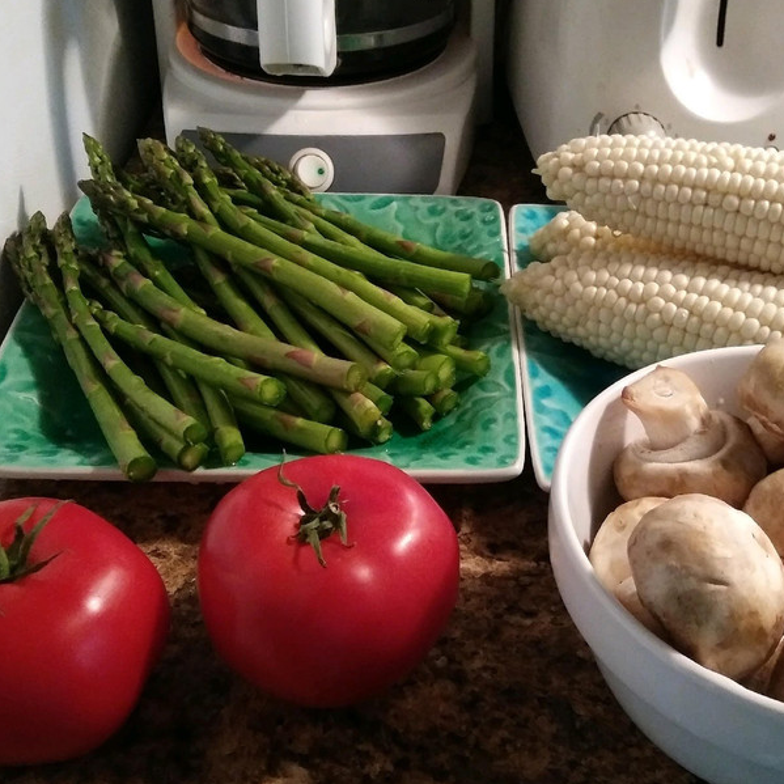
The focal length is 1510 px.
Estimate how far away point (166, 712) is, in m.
0.457
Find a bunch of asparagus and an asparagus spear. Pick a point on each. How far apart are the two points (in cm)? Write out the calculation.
Bunch of asparagus: pixel (246, 312), depth ≈ 56.8 cm
Asparagus spear: pixel (248, 259), depth ≈ 57.7 cm
Difference in the image plane ≈ 2.1 cm
Depth difference = 57.7 − 56.8 = 0.9 cm
Distance = √(difference in the image plane² + depth difference²) = √(2.1² + 0.9²) = 2.3 cm
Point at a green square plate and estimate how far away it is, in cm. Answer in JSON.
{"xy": [587, 377], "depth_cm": 58.1}
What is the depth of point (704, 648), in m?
0.390
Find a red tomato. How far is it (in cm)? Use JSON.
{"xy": [13, 635], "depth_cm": 40.9}
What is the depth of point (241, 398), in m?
0.536
